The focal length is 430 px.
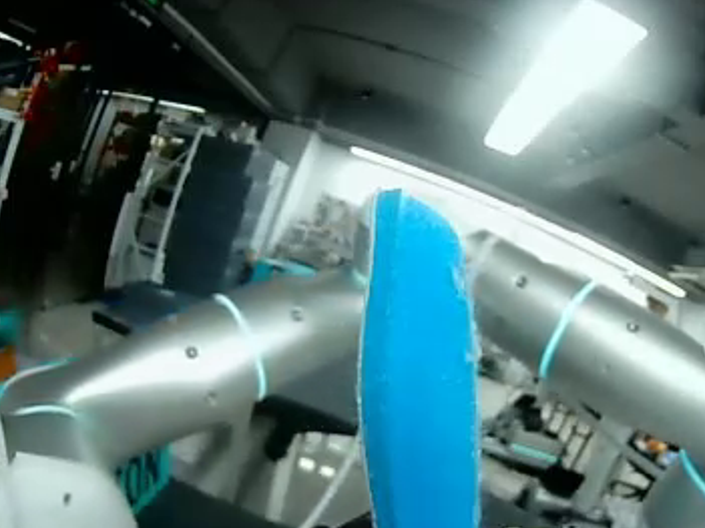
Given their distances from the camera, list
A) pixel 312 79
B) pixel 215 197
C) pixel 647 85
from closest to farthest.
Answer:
1. pixel 215 197
2. pixel 647 85
3. pixel 312 79

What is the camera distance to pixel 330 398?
1449 millimetres

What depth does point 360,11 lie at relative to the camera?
313.9cm

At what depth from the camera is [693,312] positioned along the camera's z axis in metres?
4.112

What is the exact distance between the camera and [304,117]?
520.0 centimetres

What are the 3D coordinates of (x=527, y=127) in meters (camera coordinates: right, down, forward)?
(1.108, -0.957, 2.582)

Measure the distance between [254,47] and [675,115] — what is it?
373.0 centimetres

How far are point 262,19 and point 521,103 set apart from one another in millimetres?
2813

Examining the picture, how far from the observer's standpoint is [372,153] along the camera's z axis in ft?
16.261

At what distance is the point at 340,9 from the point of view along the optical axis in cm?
320.4

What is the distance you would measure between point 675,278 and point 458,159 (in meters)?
3.029

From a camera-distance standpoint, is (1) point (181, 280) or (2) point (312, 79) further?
(2) point (312, 79)

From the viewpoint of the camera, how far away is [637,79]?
2.075 m

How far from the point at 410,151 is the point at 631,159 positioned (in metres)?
2.621

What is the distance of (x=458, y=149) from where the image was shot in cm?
478.9

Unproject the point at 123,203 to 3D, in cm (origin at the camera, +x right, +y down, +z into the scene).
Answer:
(-247.0, -73.2, 405.8)

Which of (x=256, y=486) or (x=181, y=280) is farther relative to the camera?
(x=181, y=280)

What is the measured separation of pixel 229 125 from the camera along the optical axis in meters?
5.117

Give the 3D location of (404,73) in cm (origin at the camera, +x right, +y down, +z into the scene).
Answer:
(42.6, -193.1, 395.8)

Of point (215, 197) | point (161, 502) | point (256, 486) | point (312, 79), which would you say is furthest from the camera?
point (312, 79)

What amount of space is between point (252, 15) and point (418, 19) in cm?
169.3

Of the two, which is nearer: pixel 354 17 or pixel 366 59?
pixel 354 17

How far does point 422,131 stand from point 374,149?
0.607 metres
